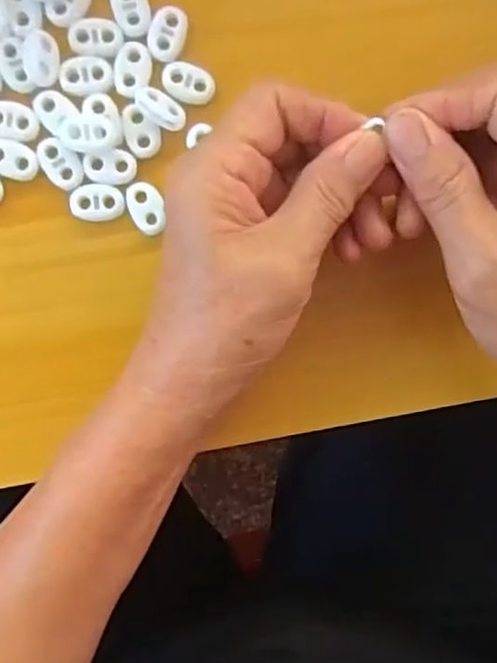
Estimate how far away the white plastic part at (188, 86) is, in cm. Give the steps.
Opposite edges: (161, 83), (215, 83)
Actual span: about 2.3 cm
Apparent span = 215 - 161 = 54 px
Focal length: about 660 px
Depth = focal length * actual span / apparent span = 660 * 2.3 / 54 = 28.1 cm
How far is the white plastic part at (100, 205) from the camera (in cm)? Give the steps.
Opposite edges: (68, 202), (125, 202)
Actual span: about 2.4 cm
Apparent span = 125 - 68 = 57 px
Depth = focal length * actual span / apparent span = 660 * 2.4 / 57 = 27.8 cm
